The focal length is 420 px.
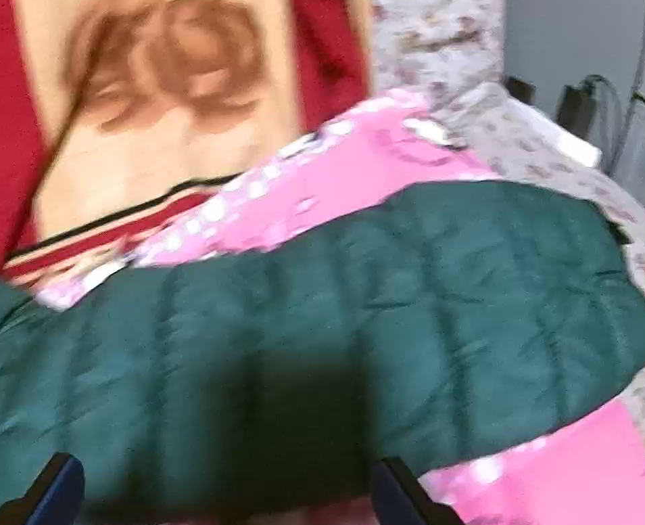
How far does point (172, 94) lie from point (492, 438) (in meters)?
0.34

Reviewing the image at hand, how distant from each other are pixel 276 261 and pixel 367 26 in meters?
0.28

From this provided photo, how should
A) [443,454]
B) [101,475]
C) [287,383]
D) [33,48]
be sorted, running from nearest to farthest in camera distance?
1. [101,475]
2. [443,454]
3. [287,383]
4. [33,48]

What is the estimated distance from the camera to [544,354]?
16.8 cm

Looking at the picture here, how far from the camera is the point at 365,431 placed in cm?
16.6

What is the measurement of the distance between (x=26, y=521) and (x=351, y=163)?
0.874 feet

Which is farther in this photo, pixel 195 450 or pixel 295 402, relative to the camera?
pixel 295 402

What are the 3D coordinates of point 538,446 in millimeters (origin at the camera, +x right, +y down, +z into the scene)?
(103, 74, 156)

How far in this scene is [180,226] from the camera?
0.944 feet

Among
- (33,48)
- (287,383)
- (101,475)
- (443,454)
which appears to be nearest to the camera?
(101,475)

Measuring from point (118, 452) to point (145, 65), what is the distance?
0.32 m

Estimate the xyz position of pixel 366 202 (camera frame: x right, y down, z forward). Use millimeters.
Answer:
(29, -39, 264)

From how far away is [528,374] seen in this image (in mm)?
166

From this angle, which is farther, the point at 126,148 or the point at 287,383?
the point at 126,148

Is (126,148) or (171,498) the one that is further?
(126,148)

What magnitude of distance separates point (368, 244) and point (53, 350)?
6.95 inches

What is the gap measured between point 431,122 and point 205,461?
0.27 meters

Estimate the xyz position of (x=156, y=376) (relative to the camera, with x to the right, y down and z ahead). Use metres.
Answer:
(-0.076, 0.052, 0.175)

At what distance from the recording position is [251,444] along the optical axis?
15.9cm

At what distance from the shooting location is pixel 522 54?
0.63 meters

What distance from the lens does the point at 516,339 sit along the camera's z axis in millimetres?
174

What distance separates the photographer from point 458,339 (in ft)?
0.59

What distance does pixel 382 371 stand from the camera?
0.593 ft
